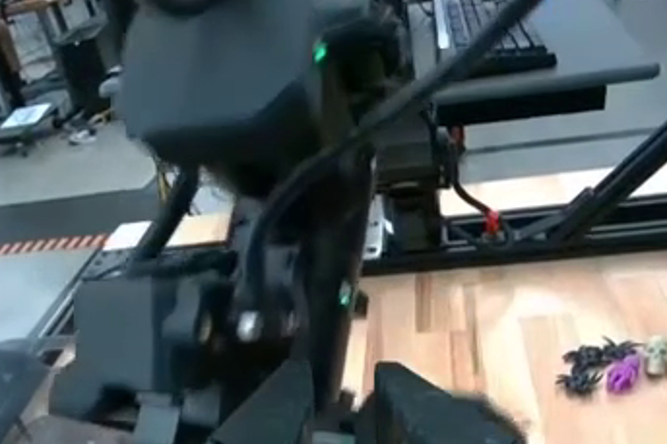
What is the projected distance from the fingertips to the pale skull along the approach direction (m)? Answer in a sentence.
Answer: The approach-axis offset between the TCP and the pale skull is 0.32 m.
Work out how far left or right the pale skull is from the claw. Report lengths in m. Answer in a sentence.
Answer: The side offset from the fingertips to the pale skull works out to 0.26 m to the right.
